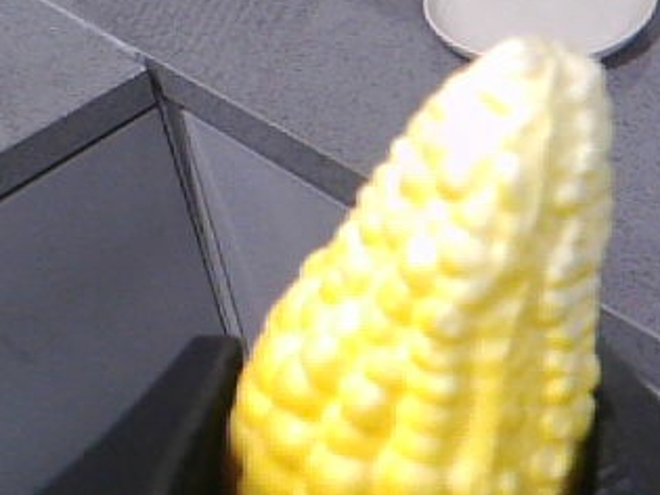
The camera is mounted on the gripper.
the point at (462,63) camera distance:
33.4 in
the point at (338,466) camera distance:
3.8 in
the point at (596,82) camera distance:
3.9 in
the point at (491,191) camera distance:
3.6 in
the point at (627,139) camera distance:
30.0 in
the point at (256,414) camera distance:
4.1 in
